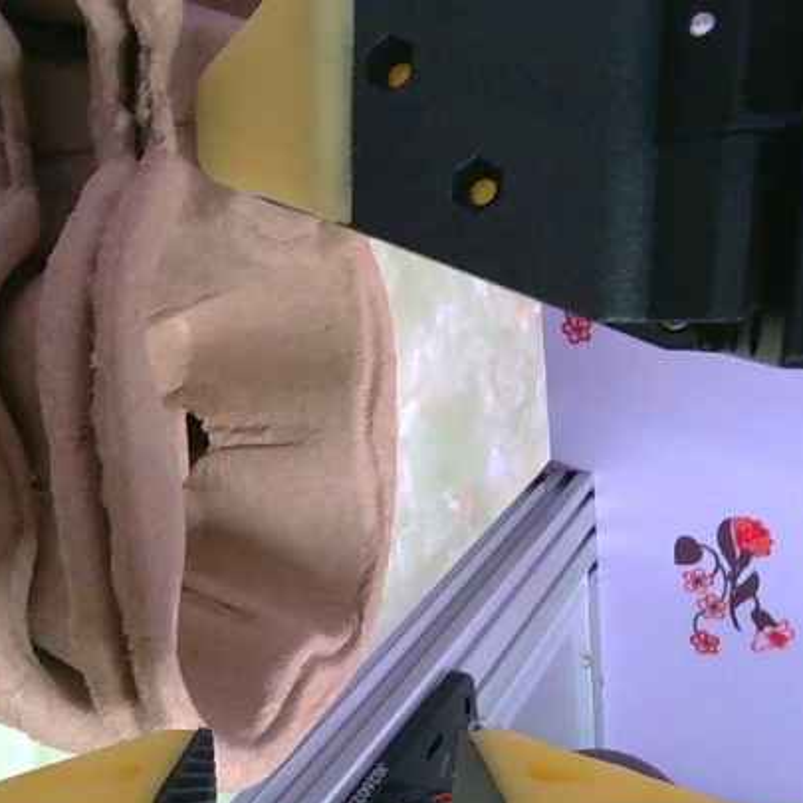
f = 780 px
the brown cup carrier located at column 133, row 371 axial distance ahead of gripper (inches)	0.9
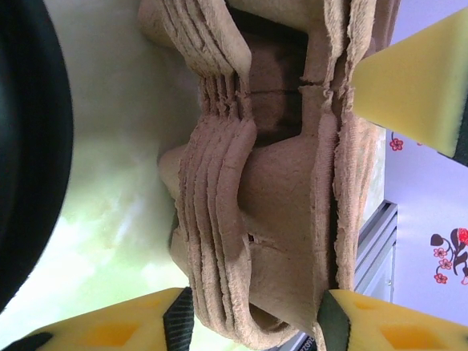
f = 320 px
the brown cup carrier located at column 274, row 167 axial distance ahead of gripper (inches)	0.6
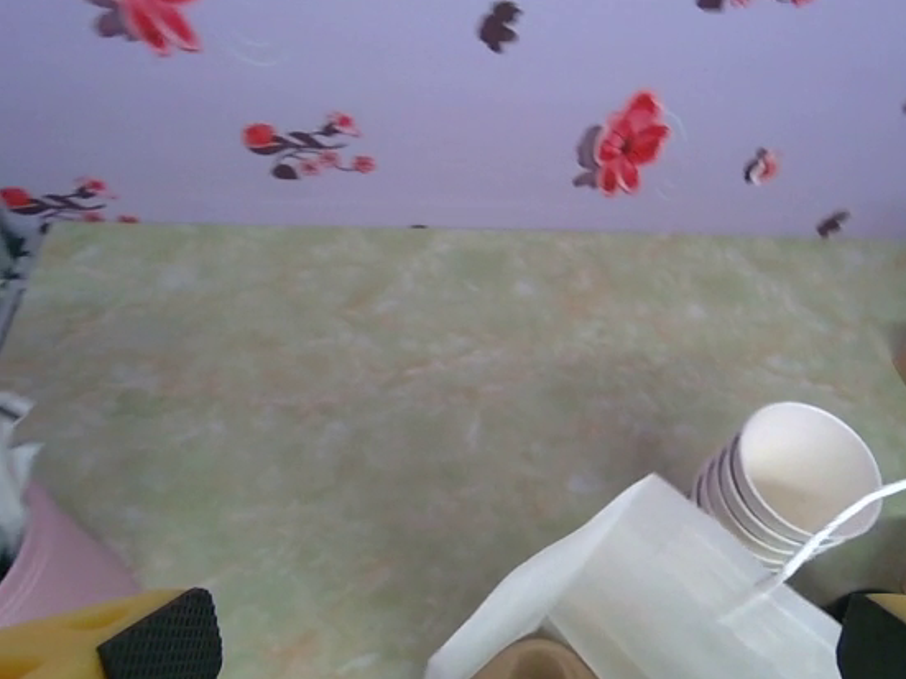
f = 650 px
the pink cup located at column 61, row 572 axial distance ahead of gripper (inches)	6.9
